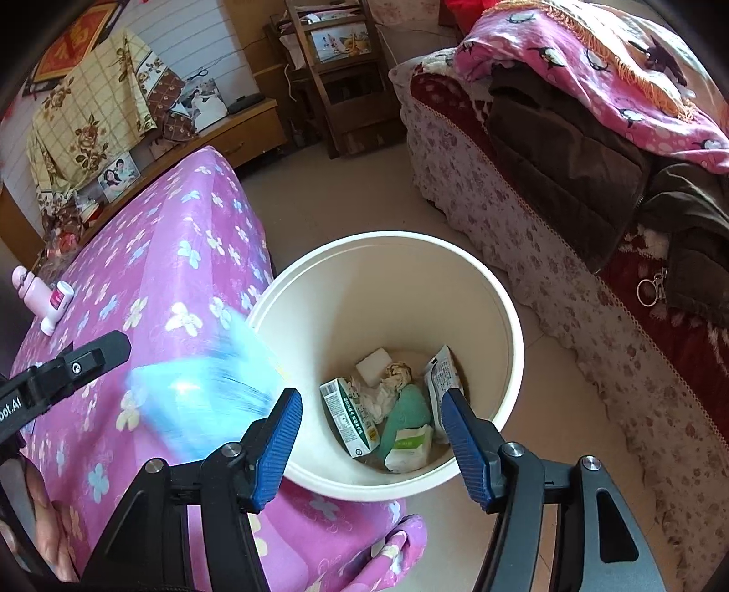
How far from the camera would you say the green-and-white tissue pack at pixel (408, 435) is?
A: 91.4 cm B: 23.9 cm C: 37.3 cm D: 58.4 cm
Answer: C
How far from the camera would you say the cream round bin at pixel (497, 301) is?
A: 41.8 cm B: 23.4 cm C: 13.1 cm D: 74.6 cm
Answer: B
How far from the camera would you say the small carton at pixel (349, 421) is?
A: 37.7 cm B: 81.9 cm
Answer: A
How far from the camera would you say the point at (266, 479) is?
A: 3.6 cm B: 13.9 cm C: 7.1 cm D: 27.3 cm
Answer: C
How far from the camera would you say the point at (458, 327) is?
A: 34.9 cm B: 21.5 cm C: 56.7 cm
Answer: A
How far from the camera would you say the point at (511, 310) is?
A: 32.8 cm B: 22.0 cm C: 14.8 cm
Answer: B
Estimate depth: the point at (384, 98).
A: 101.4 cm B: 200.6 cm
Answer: A
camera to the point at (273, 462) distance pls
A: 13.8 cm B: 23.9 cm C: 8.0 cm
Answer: C
